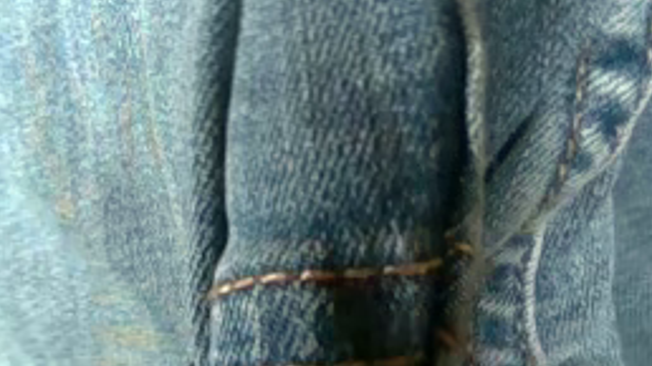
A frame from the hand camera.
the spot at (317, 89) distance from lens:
77mm
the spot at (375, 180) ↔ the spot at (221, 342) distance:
20mm
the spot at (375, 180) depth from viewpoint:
76mm
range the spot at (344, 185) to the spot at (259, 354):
17mm
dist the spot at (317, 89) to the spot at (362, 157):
8mm
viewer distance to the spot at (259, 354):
73mm
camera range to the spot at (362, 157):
76mm
